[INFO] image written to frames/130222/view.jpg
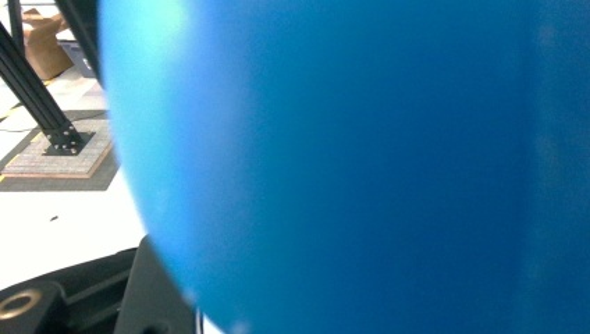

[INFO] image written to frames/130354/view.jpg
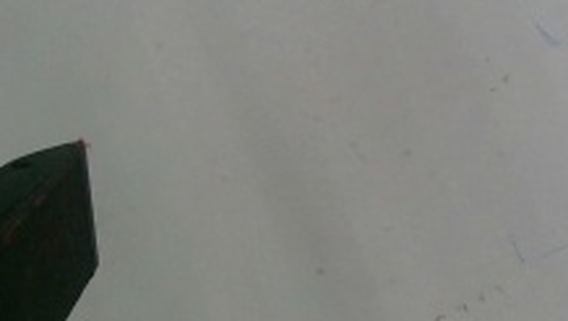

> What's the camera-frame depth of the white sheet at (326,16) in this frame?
0.8ft
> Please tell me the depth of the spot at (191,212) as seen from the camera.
0.8ft
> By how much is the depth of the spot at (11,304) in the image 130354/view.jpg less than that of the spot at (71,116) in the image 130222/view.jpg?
5.3ft
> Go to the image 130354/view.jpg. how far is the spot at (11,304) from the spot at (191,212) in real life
0.6ft
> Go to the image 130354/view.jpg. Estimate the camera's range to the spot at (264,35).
0.8ft
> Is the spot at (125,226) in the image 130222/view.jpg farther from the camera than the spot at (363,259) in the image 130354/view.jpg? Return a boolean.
true
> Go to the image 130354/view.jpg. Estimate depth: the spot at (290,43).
0.8ft
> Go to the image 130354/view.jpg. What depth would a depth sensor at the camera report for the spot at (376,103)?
0.8ft
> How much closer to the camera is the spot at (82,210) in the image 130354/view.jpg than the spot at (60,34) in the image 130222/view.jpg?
6.0ft
